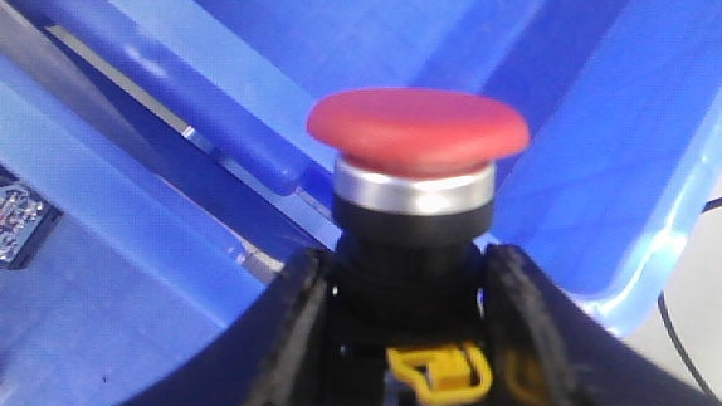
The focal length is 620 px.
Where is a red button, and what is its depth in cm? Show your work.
Position in the image: (415, 132)
Edges: (310, 132), (527, 132)
Span in the image = 527 - 310 = 217 px
True span ≈ 3.7 cm
Distance from the camera = focal length * true span / span in the image = 620 * 3.7 / 217 = 10.6 cm
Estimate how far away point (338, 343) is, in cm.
10.5
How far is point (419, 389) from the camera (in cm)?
10.0
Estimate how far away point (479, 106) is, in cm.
11.0
